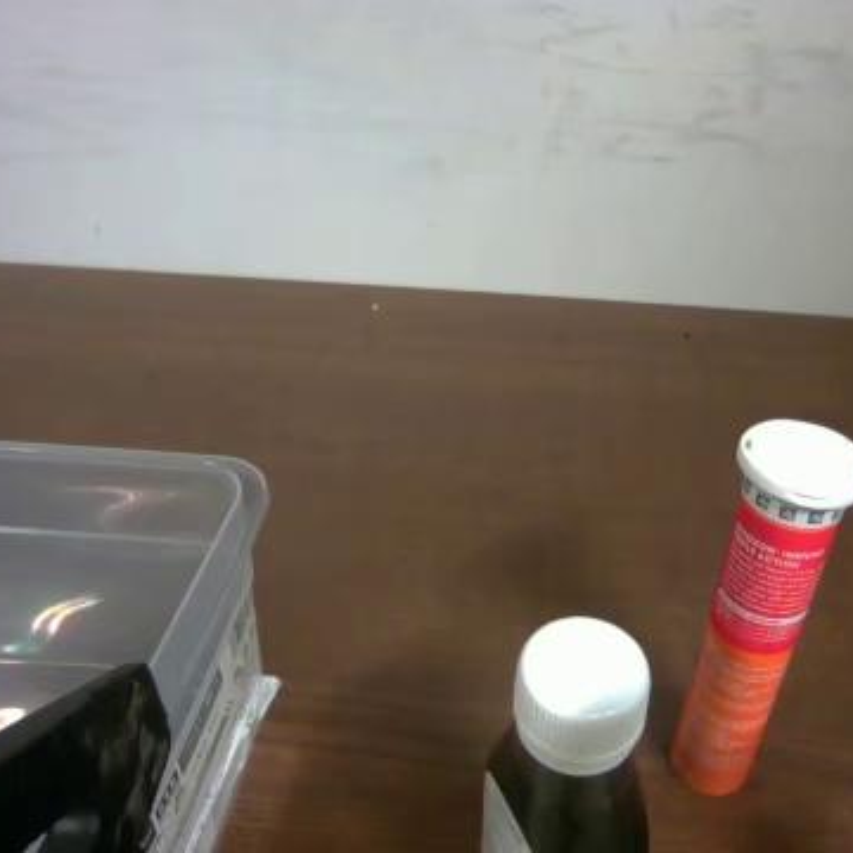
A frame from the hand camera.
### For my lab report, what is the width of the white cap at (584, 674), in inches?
It measures about 1.1 inches.

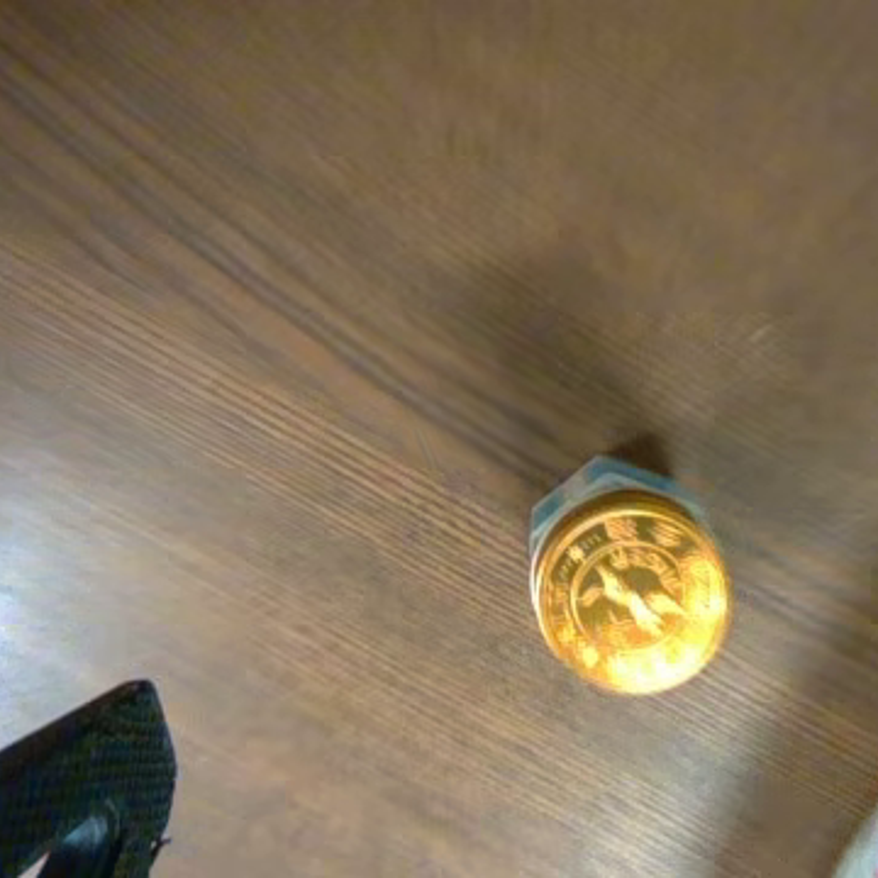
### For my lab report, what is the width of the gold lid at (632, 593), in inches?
It measures about 1.6 inches.

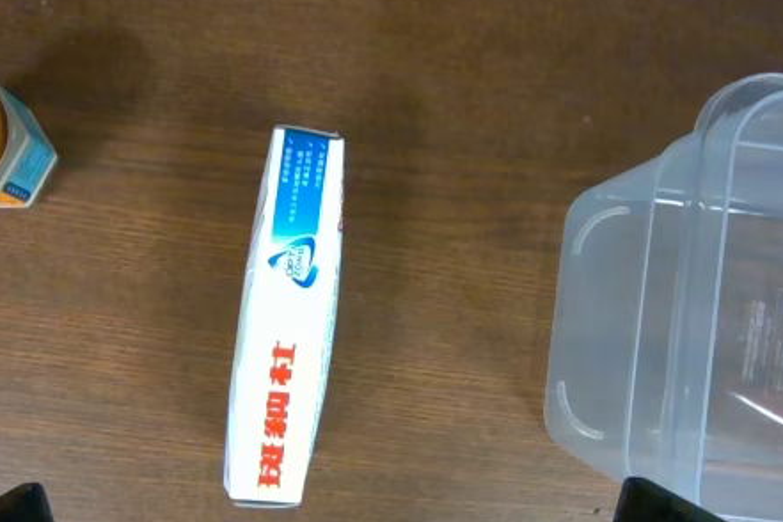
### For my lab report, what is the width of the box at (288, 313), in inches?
It measures about 1.2 inches.

